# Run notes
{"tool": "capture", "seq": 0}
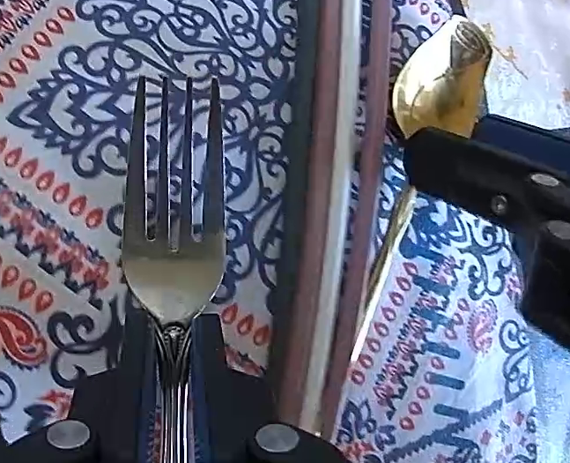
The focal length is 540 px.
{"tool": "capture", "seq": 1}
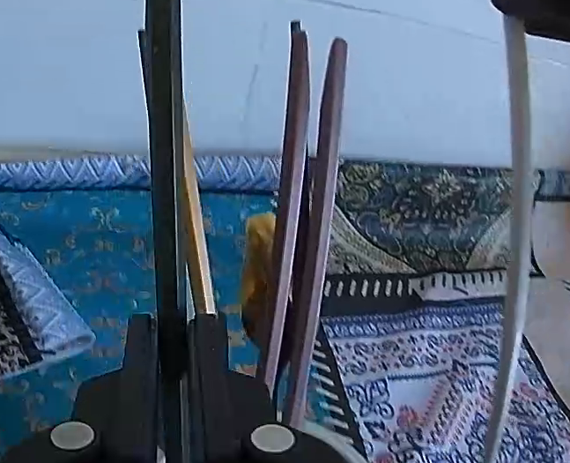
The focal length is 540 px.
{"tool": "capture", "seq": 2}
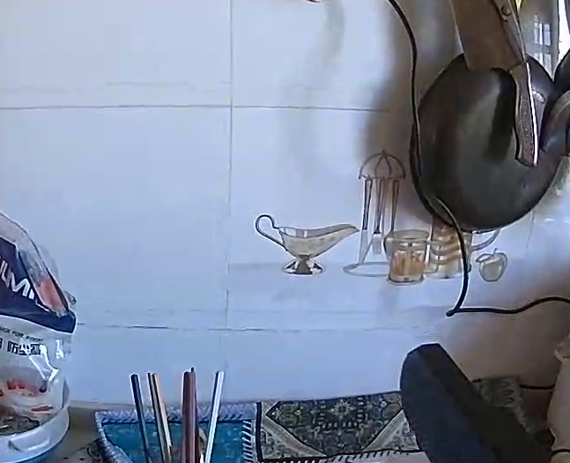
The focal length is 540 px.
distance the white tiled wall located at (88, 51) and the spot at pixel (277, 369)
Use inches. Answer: 19.5
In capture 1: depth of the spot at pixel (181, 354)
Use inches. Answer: 4.4
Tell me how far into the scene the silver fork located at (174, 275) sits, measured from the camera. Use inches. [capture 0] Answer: 4.6
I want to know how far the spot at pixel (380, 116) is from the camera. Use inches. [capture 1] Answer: 15.5
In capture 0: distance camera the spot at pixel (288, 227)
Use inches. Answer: 5.8
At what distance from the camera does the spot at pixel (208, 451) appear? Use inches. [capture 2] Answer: 20.3
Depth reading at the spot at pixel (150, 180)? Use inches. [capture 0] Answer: 5.2
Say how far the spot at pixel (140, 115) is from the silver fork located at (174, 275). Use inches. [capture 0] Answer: 1.7
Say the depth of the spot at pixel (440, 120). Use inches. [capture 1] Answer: 16.1
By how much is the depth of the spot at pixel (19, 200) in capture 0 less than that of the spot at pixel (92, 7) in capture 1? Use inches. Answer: 6.7
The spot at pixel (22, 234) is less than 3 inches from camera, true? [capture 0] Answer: Nope.
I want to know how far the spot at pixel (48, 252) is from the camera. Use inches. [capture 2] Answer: 26.1
